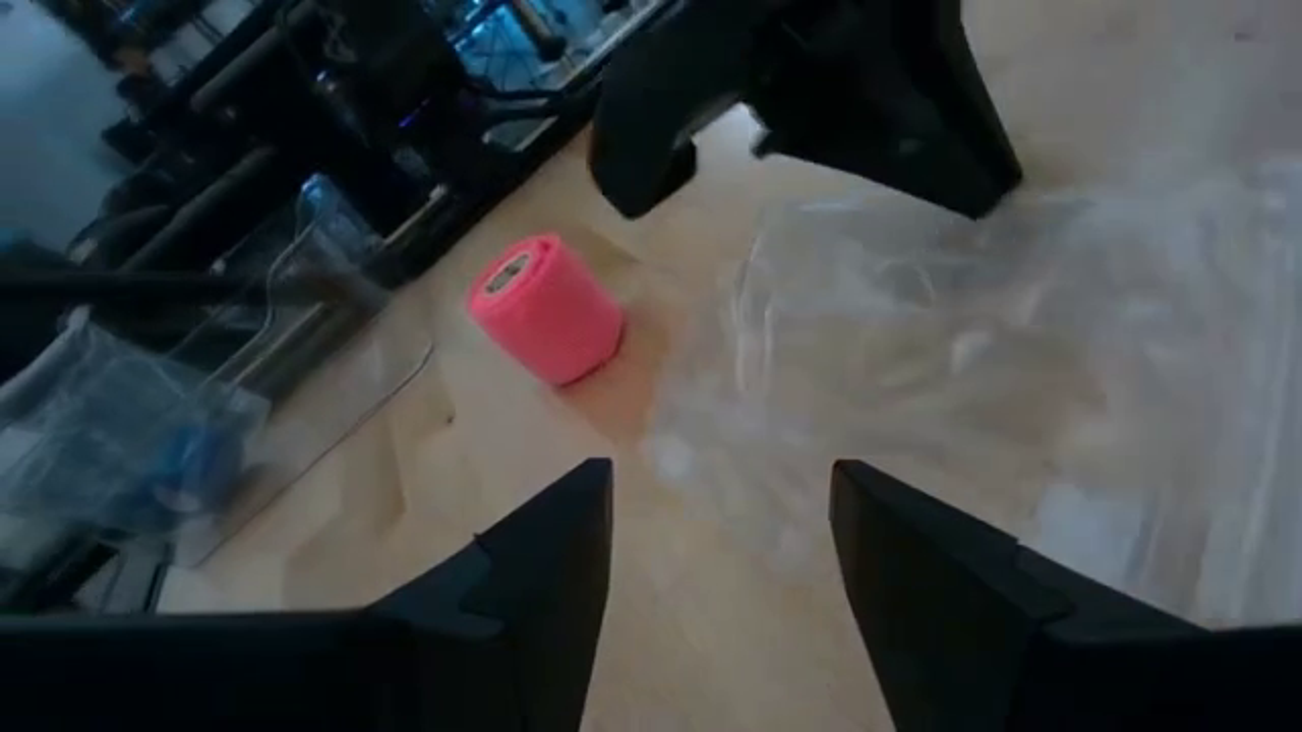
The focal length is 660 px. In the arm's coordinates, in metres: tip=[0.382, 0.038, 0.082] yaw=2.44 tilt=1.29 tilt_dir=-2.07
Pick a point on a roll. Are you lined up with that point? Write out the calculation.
Roll: at (544, 312)
Spot straight below the gripper: (920, 686)
Error right in the picture ≈ -0.099 m
Error up in the picture ≈ 0.168 m
Picture right, in the arm's axes = (cos(yaw), sin(yaw)) = (cos(2.44), sin(2.44)) = (-0.764, 0.645)
Picture up, in the arm's axes = (-sin(yaw), cos(yaw)) = (-0.645, -0.764)
Move = error right · picture right + error up · picture up = -0.099 · (-0.764, 0.645) + 0.168 · (-0.645, -0.764) = (-0.033, -0.192) m
Goal = tip + move = (0.382, 0.038) + (-0.033, -0.192) = (0.349, -0.154) m
Length of the move = √((-0.033)² + (-0.192)²) = 0.195 m
Lined up (within 0.02 m)? 0.195 ≥ 0.02, so no
